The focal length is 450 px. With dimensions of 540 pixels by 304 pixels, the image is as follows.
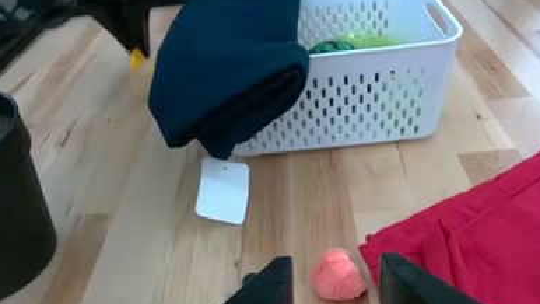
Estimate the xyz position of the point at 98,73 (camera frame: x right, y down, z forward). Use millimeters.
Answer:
(-202, -92, 556)

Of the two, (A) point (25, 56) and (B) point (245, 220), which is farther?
(A) point (25, 56)

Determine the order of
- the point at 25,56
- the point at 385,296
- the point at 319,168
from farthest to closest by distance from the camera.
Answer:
the point at 25,56 > the point at 319,168 > the point at 385,296

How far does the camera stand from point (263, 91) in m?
0.296

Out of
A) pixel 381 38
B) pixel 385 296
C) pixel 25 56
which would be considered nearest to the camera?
pixel 385 296

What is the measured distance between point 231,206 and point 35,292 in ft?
0.453

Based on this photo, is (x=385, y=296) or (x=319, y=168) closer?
(x=385, y=296)

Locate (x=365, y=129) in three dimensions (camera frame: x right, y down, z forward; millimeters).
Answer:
(76, -17, 359)

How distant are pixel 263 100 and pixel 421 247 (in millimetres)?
136

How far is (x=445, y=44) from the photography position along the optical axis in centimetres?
31.1

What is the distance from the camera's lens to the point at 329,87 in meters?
0.332

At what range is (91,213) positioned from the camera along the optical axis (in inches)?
13.67

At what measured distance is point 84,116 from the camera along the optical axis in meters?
0.473

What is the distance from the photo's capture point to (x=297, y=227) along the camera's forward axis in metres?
0.309

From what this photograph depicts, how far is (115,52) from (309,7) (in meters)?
0.283

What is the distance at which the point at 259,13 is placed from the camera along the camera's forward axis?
36.4 centimetres

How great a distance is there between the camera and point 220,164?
0.336 meters

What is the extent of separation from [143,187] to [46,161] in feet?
0.360

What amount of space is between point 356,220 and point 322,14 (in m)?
0.232

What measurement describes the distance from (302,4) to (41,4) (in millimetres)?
262

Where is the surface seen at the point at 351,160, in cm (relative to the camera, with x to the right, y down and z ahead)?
(6.6, 0.7, 36.1)

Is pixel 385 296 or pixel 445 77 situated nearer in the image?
pixel 385 296

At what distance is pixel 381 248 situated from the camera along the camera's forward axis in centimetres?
26.5
